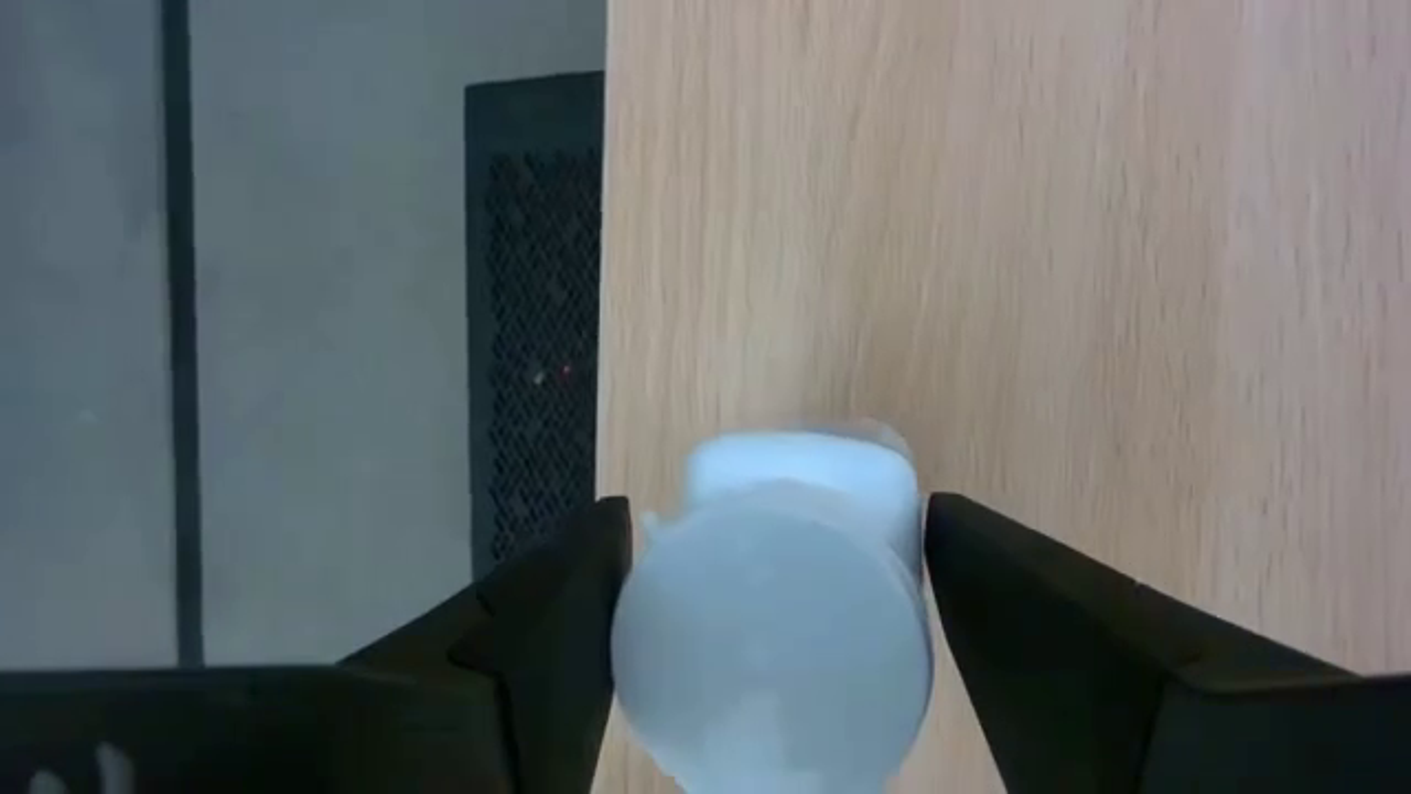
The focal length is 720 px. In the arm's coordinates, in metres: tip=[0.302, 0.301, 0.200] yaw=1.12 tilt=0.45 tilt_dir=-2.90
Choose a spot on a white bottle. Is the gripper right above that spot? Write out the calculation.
White bottle: pixel (772, 607)
Spot straight below the gripper: (778, 529)
Gap right in the image ≈ 0.006 m
Gap up in the image ≈ -0.004 m
Image right, in the arm's axes = (cos(yaw), sin(yaw)) = (cos(1.12), sin(1.12)) = (0.436, 0.900)
Image up, in the arm's axes = (-sin(yaw), cos(yaw)) = (-0.900, 0.436)
Move = gap right * image right + gap up * image up = 0.006 * (0.436, 0.900) + (-0.004) * (-0.900, 0.436) = (0.006, 0.004) m
New position = tip + move = (0.302, 0.301) + (0.006, 0.004) = (0.308, 0.305) m
Length of the move = sqrt(0.006^2 + 0.004^2) = 0.007 m
Lined up (within 0.02 m)? 0.007 < 0.02, so yes
